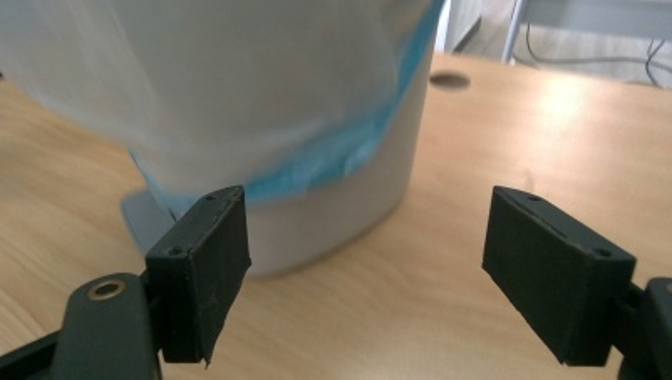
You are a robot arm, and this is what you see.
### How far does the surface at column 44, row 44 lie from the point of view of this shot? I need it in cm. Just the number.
12.7

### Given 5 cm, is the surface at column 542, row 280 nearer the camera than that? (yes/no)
no

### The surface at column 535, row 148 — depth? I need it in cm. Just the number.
33.2

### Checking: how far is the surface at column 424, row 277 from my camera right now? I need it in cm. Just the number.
23.5

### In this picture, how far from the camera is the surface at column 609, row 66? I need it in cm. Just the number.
182.3

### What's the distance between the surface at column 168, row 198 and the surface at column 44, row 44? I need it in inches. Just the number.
3.3

